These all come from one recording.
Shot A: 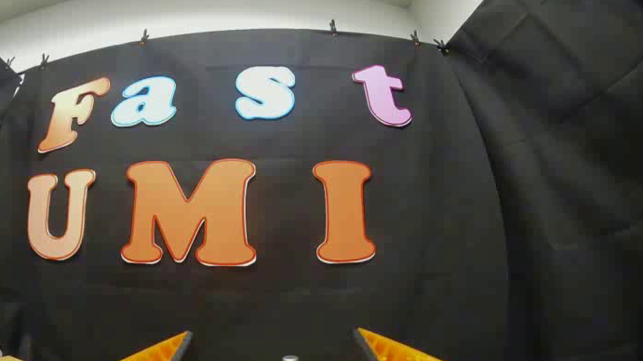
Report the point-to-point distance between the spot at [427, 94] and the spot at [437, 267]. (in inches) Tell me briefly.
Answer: I'd say 27.6 inches.
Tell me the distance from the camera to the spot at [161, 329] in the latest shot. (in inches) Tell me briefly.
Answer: 24.0 inches.
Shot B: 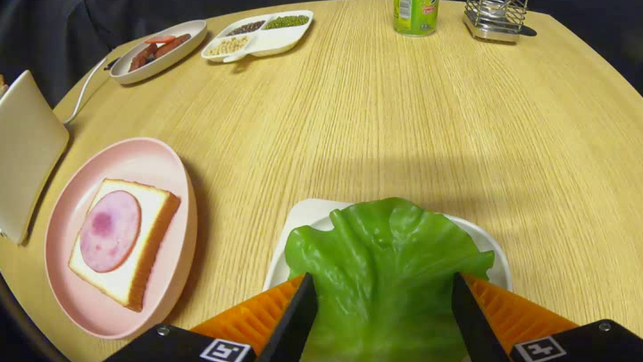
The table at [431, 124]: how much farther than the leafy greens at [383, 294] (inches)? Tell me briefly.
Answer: The table at [431, 124] sits 4.1 inches further back.
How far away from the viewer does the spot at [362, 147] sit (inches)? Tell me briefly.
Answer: Maybe 9.3 inches.
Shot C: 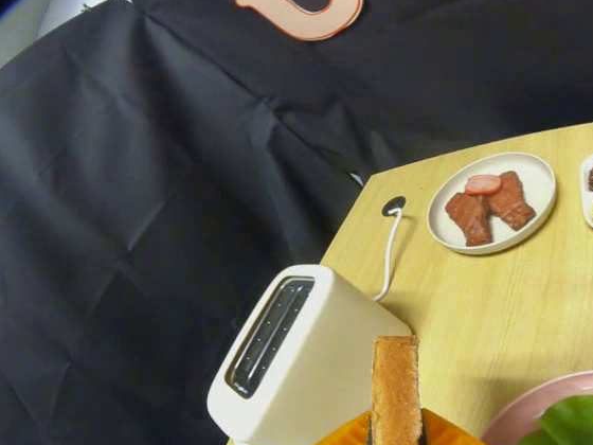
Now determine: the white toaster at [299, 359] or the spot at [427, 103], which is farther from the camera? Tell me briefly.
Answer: I'd go with the spot at [427, 103].
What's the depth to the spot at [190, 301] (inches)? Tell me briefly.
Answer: About 35.4 inches from the camera.
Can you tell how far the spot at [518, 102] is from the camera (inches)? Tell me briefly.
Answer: About 22.6 inches.
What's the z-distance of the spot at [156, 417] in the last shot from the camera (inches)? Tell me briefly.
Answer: Somewhere near 29.5 inches.
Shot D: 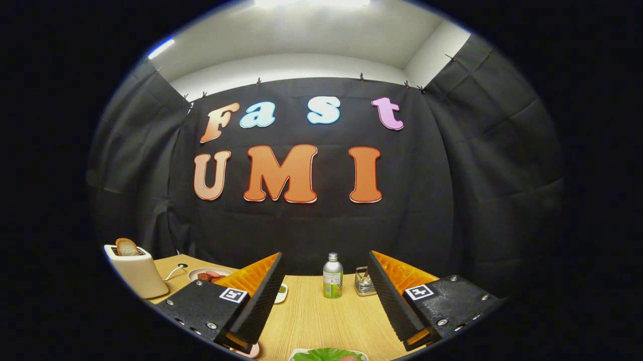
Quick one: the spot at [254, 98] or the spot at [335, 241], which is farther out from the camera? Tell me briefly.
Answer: The spot at [254, 98].
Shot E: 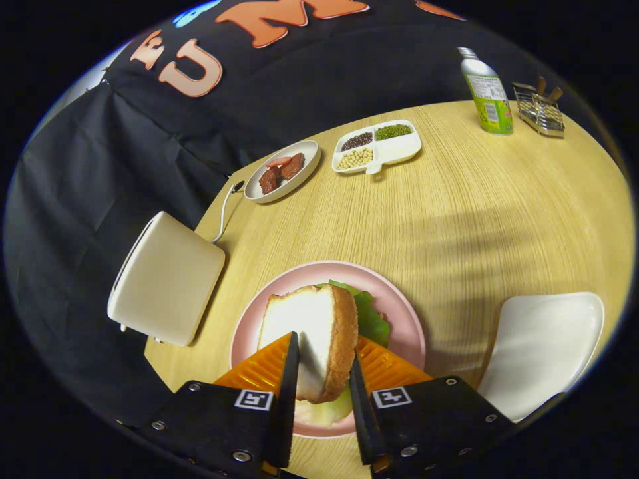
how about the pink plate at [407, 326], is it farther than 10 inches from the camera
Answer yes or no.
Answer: No.
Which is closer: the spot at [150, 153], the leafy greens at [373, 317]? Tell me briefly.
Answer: It's the leafy greens at [373, 317].
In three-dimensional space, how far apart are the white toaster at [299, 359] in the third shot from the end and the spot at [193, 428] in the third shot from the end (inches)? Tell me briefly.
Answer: I get 30.4 inches.
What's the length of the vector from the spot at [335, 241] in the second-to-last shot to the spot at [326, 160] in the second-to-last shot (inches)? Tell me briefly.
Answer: Close to 17.3 inches.
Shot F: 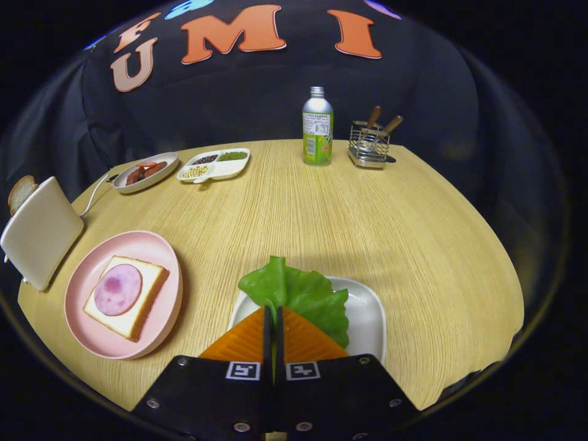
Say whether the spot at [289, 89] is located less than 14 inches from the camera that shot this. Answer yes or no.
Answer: No.
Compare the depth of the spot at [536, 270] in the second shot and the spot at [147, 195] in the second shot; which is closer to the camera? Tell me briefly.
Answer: Should be the spot at [536, 270] in the second shot.
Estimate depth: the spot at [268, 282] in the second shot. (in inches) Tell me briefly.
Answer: Looks like 6.8 inches.
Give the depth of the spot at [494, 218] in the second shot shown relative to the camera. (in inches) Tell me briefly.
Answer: 6.8 inches, roughly.
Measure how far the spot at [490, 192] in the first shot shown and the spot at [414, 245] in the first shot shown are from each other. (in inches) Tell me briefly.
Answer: Best guess: 14.4 inches.
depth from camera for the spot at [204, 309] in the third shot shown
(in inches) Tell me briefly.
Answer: It's roughly 36.0 inches from the lens.
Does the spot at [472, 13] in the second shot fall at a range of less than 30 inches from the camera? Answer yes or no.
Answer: Yes.
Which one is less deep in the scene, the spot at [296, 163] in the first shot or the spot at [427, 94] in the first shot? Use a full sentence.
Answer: The spot at [296, 163] in the first shot is closer to the camera.
